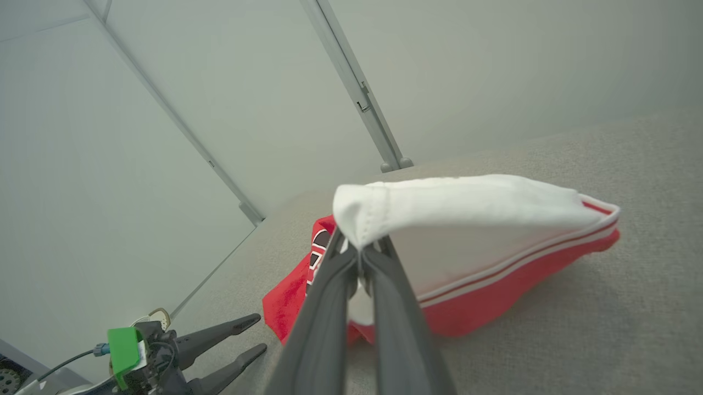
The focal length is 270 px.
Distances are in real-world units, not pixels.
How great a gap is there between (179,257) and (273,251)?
77.6 centimetres

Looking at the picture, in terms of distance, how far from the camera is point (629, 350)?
0.143 metres

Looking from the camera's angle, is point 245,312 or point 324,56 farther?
point 324,56

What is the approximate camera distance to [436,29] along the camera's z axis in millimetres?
515

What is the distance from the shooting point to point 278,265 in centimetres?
41.5

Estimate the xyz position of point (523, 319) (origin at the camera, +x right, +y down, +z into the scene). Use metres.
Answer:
(0.117, 0.085, 0.184)

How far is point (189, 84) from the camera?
0.861 meters

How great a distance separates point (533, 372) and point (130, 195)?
3.822 ft

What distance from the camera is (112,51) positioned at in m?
0.880

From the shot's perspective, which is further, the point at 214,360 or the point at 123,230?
the point at 123,230

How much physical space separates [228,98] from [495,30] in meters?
0.734

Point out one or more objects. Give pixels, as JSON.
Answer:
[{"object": "cloth", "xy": [494, 219]}]

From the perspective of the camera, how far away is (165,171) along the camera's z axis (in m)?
0.995

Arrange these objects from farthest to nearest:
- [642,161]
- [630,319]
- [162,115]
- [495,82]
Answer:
[162,115]
[495,82]
[642,161]
[630,319]

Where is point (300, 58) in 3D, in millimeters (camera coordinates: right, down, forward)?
(-129, -338, 660)

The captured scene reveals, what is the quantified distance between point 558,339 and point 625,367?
0.033 m

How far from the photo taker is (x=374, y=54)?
1.944 ft

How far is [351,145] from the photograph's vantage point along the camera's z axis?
2.544ft
